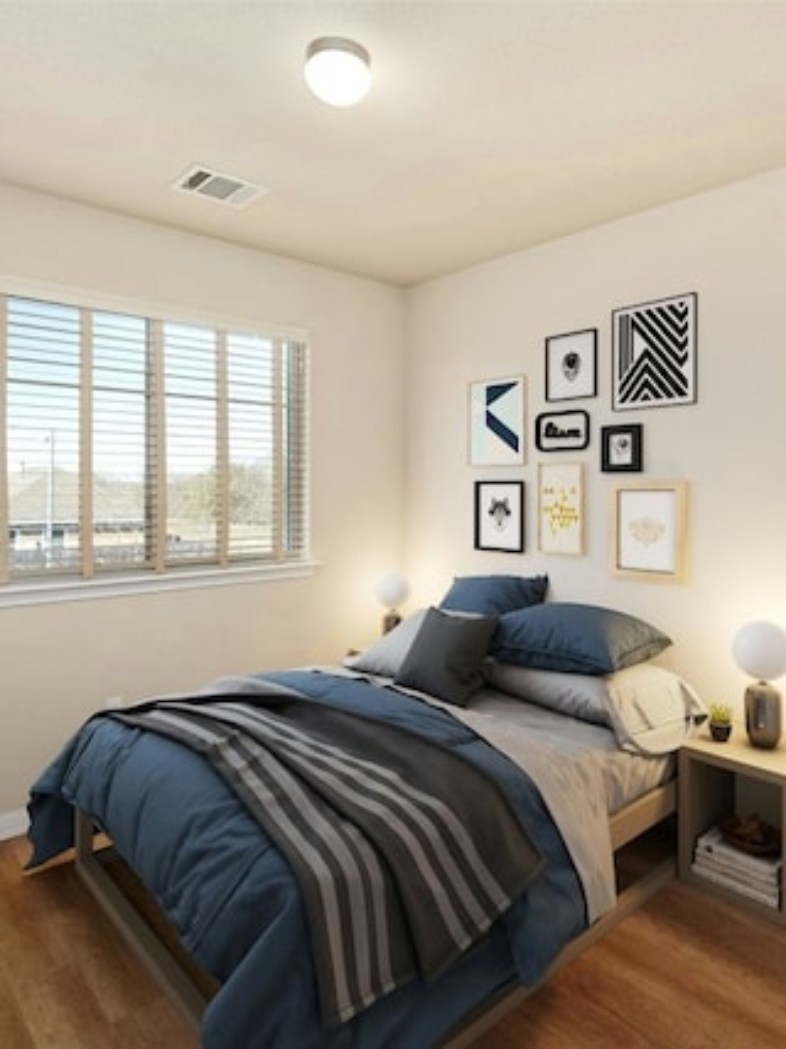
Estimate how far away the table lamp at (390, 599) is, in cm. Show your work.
Endpoints: (387, 573), (387, 633)
Actual size ≈ 33.5 cm
Size in pixels = 633 - 573 = 60 px
Focal length ≈ 730 px
Depth = focal length · actual size / size in pixels = 730 · 33.5 / 60 = 407.6 cm
